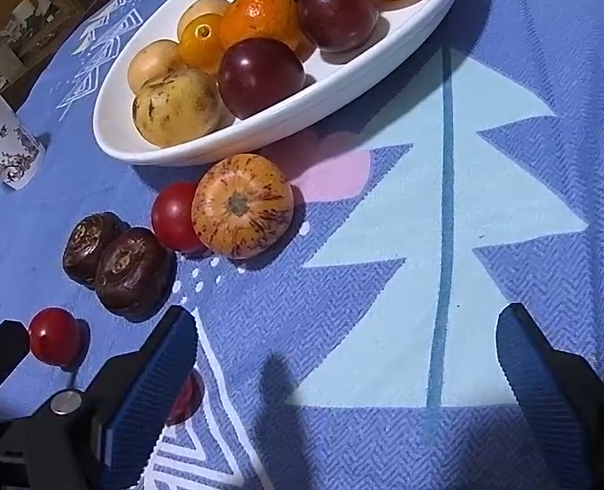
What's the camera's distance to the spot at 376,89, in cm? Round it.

Roughly 20cm.

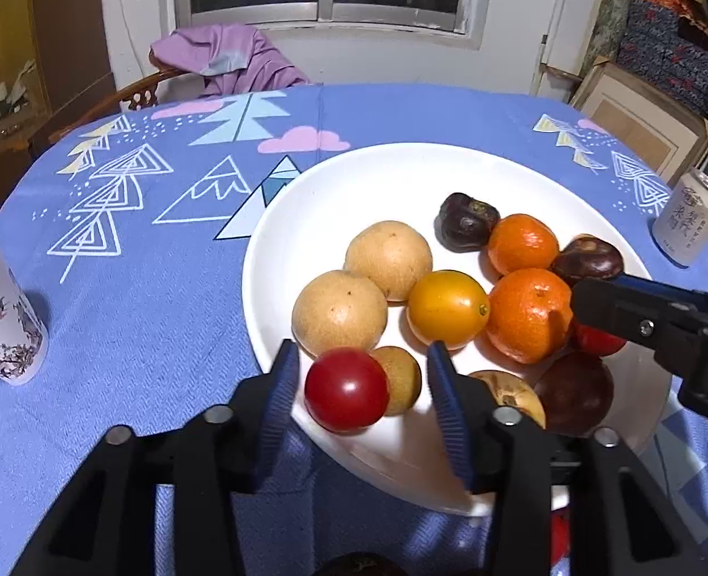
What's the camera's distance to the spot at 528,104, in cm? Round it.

Roughly 44cm.

